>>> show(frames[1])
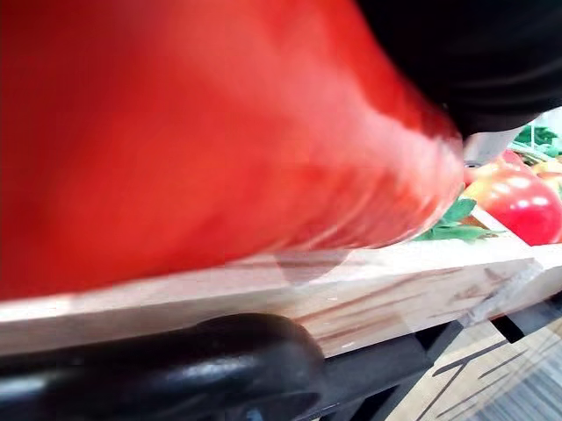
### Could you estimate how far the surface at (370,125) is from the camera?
6.0 centimetres

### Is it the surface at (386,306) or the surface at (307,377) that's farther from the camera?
the surface at (386,306)

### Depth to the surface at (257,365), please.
6.4 centimetres

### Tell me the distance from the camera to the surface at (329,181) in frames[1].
6.0 centimetres

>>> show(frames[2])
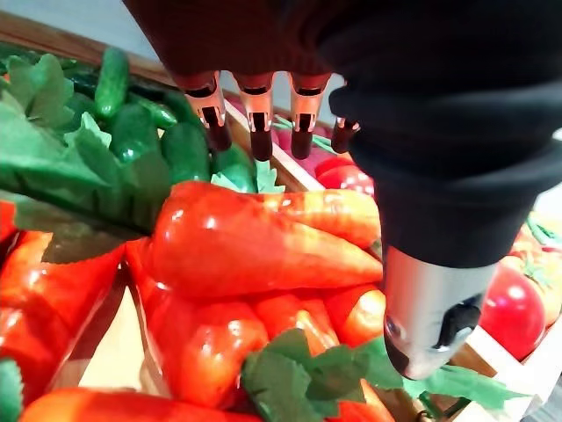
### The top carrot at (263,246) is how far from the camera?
11.9 centimetres

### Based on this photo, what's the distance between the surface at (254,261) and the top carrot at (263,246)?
0.8 centimetres

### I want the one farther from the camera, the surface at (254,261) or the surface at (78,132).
the surface at (254,261)

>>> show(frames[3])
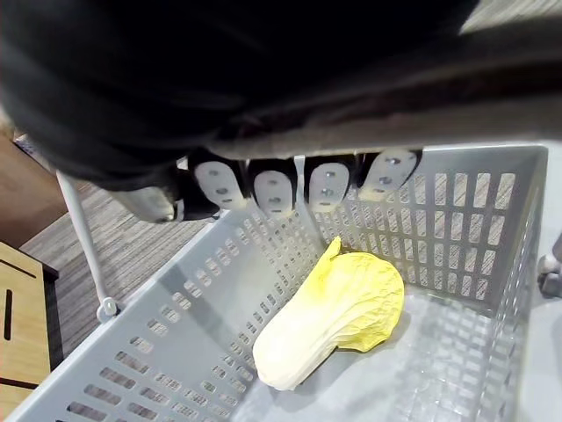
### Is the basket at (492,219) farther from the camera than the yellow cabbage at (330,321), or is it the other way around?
the yellow cabbage

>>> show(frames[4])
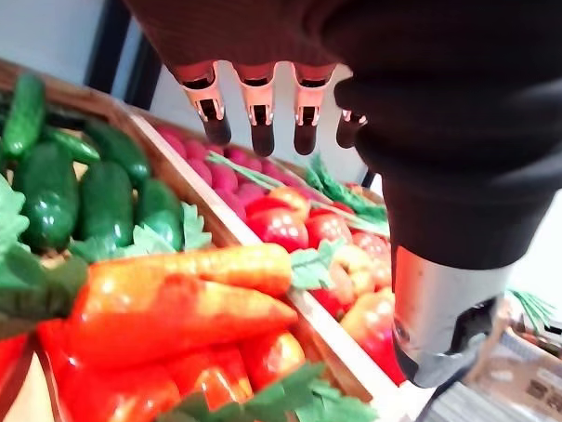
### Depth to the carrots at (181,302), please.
14.2 centimetres

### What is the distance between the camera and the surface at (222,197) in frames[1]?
5.3 centimetres

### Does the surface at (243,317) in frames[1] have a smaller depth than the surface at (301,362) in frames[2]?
yes

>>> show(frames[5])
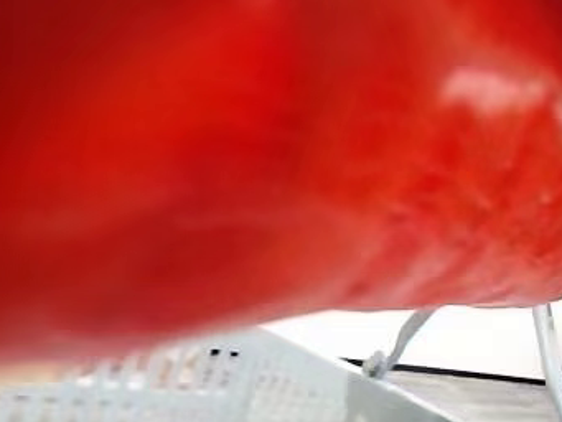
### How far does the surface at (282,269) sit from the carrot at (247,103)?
2.3 centimetres

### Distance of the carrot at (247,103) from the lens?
5.6 centimetres

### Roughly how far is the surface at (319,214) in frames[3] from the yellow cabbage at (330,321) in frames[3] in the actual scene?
11.9 centimetres

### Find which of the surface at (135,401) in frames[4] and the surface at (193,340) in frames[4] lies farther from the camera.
the surface at (193,340) in frames[4]

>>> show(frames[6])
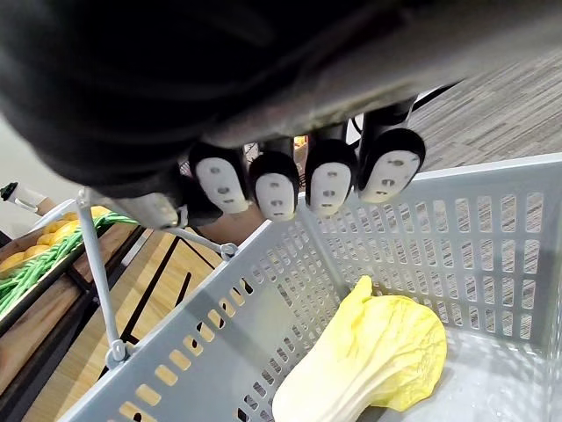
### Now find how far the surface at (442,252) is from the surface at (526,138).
116.4 centimetres

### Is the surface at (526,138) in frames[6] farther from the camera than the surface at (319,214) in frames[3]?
yes

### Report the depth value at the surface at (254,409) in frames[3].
28.2 centimetres

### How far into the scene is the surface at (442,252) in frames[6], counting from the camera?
23.2 centimetres

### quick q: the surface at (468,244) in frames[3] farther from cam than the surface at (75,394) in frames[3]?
yes

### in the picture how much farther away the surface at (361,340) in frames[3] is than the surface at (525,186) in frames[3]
9.7 centimetres

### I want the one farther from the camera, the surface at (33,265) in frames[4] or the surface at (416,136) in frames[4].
the surface at (33,265) in frames[4]

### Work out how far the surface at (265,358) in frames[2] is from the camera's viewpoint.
10.6 centimetres

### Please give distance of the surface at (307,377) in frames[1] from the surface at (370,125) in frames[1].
6.7 centimetres

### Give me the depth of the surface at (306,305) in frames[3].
28.5 centimetres

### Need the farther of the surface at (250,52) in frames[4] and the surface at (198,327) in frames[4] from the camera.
the surface at (198,327) in frames[4]

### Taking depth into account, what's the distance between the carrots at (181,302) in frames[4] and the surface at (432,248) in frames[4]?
11.8 centimetres

